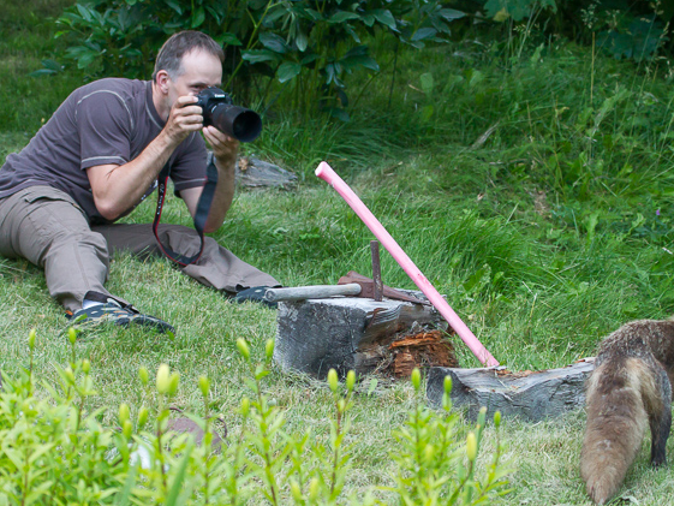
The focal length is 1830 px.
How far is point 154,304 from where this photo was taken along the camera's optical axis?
9495mm

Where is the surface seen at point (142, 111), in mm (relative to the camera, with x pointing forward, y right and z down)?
(10016, -1062, -774)

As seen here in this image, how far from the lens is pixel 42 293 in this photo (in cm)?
964

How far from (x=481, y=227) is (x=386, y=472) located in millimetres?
5159

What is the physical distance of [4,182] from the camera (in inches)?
402

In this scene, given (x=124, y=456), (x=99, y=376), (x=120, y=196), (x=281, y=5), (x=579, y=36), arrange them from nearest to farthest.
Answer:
(x=124, y=456)
(x=99, y=376)
(x=120, y=196)
(x=281, y=5)
(x=579, y=36)

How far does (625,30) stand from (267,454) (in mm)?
12406

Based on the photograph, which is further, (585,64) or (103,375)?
(585,64)

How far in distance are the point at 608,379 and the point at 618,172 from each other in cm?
698

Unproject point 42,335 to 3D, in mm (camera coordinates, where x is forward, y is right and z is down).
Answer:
(8505, -1363, 384)

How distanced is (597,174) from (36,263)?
4883 mm

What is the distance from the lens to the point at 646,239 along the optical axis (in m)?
11.9

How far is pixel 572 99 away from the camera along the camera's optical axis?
14398 millimetres

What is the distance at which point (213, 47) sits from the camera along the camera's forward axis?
9712 millimetres

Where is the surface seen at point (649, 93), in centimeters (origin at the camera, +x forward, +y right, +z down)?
(1437, 246, -126)

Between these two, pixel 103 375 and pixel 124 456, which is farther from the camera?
pixel 103 375

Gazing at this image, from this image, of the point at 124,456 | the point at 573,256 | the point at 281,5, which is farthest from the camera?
the point at 281,5

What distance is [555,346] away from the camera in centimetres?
955

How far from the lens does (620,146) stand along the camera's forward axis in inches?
535

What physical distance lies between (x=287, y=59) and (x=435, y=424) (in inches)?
405

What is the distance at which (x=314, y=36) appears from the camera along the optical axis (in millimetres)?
14019

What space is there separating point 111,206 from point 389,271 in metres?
1.97

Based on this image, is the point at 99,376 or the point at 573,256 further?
the point at 573,256
